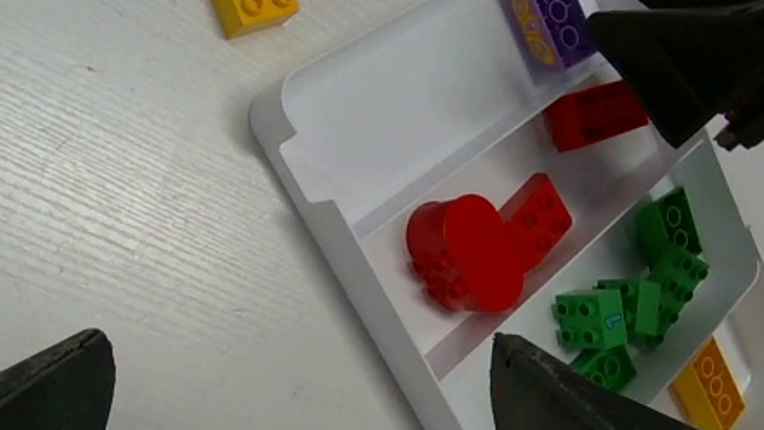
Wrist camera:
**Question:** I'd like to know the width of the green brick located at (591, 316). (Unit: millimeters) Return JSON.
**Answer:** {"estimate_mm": 38}

